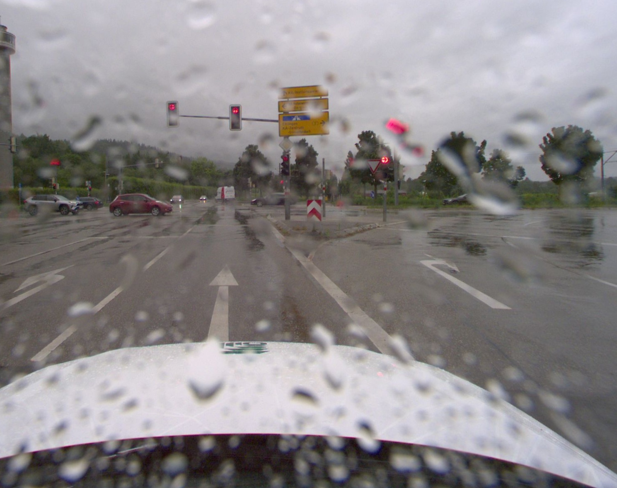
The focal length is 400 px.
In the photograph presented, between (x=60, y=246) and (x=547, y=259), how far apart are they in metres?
12.3

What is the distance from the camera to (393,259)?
9622 mm

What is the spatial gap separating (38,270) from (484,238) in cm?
1319

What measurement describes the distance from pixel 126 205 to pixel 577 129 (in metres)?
50.4

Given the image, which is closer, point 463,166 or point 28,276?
point 28,276

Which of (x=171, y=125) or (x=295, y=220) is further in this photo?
(x=171, y=125)

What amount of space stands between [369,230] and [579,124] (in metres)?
47.3

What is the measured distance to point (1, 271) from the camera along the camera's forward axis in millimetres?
6969

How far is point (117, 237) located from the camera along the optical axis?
42.2ft

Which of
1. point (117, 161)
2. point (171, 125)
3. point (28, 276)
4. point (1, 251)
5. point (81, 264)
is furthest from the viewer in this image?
point (117, 161)

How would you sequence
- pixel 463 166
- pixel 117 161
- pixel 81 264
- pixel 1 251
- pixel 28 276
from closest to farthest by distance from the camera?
1. pixel 28 276
2. pixel 81 264
3. pixel 1 251
4. pixel 117 161
5. pixel 463 166

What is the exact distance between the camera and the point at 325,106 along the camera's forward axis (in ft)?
67.8

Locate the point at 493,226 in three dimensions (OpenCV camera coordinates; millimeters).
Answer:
(7788, -920, 19654)

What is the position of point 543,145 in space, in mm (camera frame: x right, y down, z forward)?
(27737, -12290, 54658)

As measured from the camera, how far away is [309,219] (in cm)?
1426

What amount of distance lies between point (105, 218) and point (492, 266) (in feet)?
69.4

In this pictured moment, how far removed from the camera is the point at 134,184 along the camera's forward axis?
2303 inches

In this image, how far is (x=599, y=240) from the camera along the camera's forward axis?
15.1 m

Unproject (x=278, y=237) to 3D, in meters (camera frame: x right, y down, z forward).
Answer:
(-1.14, -0.24, 13.90)

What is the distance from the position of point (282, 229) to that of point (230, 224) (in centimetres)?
371

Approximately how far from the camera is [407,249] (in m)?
11.2

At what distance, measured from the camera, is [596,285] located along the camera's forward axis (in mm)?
7904

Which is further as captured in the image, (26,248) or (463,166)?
(463,166)
